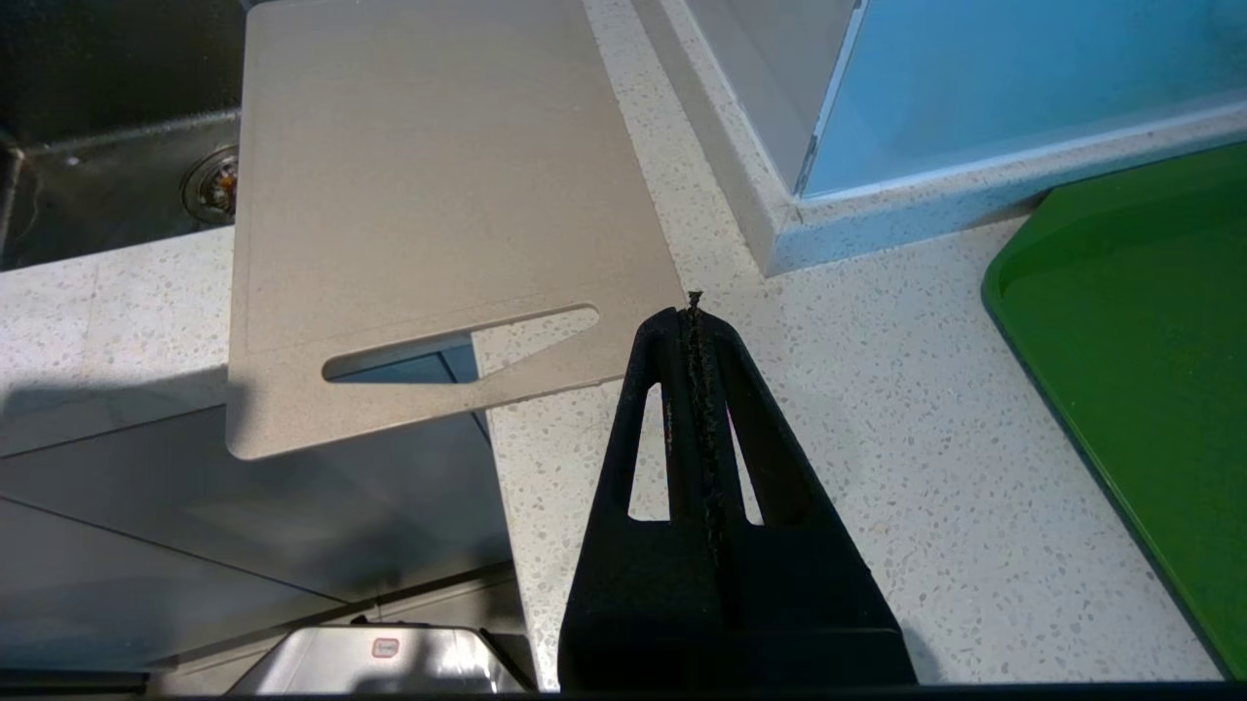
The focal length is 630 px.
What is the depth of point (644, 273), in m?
0.37
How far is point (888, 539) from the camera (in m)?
0.30
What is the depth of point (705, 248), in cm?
37.9
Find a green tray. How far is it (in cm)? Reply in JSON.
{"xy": [1114, 285], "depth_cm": 37.0}
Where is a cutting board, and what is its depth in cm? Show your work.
Pixel: (448, 217)
Endpoints: (237, 229), (660, 229)
Size in pixels = 660 − 237 = 423 px
True size ≈ 26.3 cm
Distance from the camera = focal length × true size / size in pixels = 630 × 26.3 / 423 = 39.2 cm
